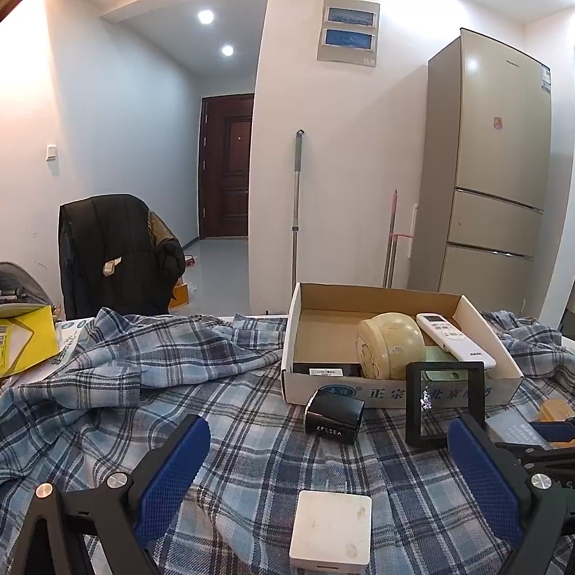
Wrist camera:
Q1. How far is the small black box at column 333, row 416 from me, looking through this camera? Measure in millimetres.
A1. roughly 219 mm

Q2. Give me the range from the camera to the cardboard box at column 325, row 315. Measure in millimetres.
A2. roughly 406 mm

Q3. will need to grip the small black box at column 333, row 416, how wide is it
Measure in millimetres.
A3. roughly 43 mm

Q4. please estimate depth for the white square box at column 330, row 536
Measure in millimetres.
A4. roughly 141 mm

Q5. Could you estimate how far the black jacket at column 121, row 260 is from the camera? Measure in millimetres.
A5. roughly 1071 mm

